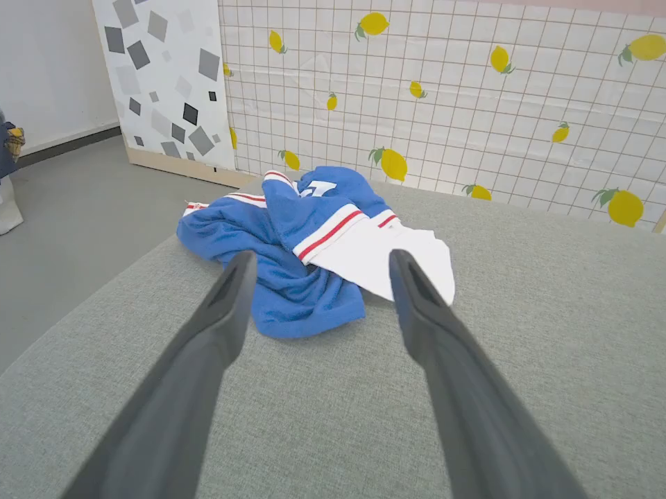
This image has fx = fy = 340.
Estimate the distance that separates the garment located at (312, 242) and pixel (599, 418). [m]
Approximately 0.228 meters.
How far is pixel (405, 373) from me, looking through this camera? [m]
Approximately 0.241 meters.
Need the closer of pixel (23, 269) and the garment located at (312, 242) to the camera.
The garment located at (312, 242).
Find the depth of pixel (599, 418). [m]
Approximately 0.220 meters.
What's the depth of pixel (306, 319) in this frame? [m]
Approximately 0.257 meters.
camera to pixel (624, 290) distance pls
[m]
Approximately 0.321 meters.
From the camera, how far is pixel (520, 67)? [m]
Approximately 0.782 meters.
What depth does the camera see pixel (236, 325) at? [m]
Approximately 0.086 meters.
